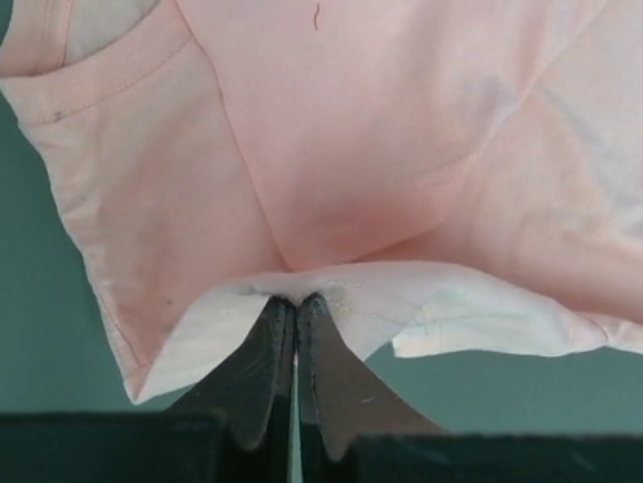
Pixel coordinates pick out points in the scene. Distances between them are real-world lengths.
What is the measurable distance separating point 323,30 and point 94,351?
0.18 metres

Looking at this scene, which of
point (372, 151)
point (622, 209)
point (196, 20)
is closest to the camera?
point (196, 20)

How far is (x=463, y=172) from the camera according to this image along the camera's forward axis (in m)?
0.29

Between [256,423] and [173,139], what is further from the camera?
[173,139]

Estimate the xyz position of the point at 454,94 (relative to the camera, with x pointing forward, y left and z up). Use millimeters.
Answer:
(279, -61, 67)

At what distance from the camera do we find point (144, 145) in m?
0.26

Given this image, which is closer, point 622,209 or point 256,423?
point 256,423

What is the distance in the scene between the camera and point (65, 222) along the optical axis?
0.26m

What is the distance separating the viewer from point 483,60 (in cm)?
27.7

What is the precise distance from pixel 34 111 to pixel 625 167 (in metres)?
0.28

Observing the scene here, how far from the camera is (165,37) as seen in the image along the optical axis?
252mm

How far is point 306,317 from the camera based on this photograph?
12.8cm

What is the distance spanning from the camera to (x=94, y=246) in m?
0.27

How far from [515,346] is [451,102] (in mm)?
129

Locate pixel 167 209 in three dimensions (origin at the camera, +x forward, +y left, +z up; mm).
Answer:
(266, 69, 14)

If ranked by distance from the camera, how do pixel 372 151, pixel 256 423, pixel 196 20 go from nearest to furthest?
pixel 256 423, pixel 196 20, pixel 372 151

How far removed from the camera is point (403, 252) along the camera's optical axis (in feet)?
0.97

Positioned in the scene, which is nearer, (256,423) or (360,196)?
(256,423)

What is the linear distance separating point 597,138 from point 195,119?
0.19 meters

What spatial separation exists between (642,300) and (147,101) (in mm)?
272

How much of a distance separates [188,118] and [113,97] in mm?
33

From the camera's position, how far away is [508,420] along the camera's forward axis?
33.6 centimetres

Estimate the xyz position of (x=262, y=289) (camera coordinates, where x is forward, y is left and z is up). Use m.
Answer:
(0.153, 0.015, -0.012)
